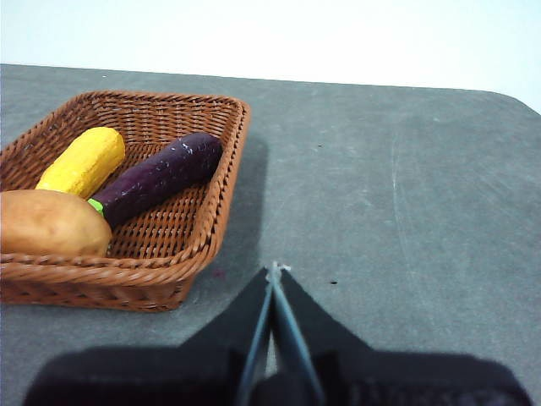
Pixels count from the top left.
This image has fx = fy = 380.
Operator: How wide does the hand have to open to take the dark purple eggplant seen at (x=156, y=178)?
Robot: About 4.0cm.
Operator: Tell me which of the basket seen at (x=199, y=241) and the dark purple eggplant seen at (x=156, y=178) is more distant from the lens.
Robot: The more distant is the dark purple eggplant.
Operator: How far off is the dark purple eggplant seen at (x=156, y=178) from the potato seen at (x=51, y=223)?
Robot: I'd say 10.6cm.
